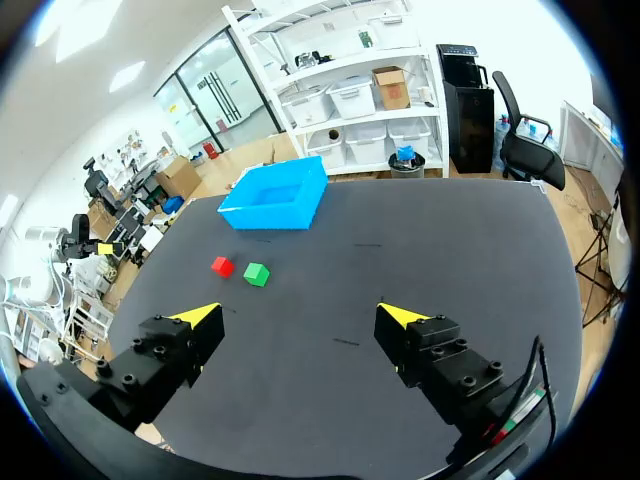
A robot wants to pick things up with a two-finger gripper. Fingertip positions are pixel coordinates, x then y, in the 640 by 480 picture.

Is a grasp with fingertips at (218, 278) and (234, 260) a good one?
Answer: Yes

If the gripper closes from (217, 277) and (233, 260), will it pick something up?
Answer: Yes

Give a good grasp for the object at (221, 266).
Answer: [[216, 279], [233, 258]]

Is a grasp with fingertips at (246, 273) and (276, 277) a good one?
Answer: Yes

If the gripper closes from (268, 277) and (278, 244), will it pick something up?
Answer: No

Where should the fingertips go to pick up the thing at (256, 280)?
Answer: [[253, 291], [263, 263]]

